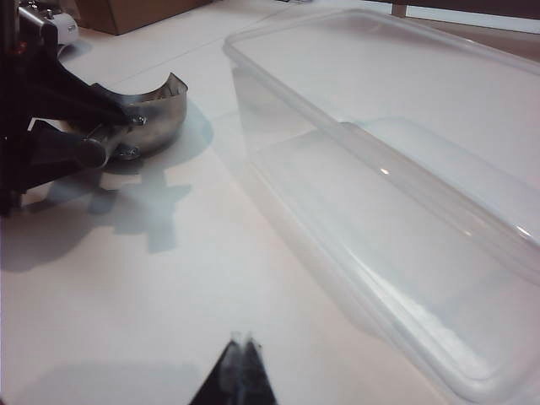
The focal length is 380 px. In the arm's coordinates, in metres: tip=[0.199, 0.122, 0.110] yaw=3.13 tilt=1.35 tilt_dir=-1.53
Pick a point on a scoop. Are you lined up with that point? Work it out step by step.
Scoop: pixel (156, 117)
Going straight down, the gripper lands: below the image
Gap right in the image: about -0.104 m
Gap up in the image: about 0.250 m
Image right, in the arm's axes = (cos(yaw), sin(yaw)) = (cos(3.13), sin(3.13)) = (-1.000, 0.012)
Image up, in the arm's axes = (-sin(yaw), cos(yaw)) = (-0.012, -1.000)
Move = gap right * image right + gap up * image up = -0.104 * (-1.000, 0.012) + 0.250 * (-0.012, -1.000) = (0.101, -0.251) m
New position = tip + move = (0.199, 0.122) + (0.101, -0.251) = (0.300, -0.129) m
Length of the move = sqrt(0.101^2 + (-0.251)^2) = 0.271 m
Lined up (within 0.02 m)? 0.271 >= 0.02, so no
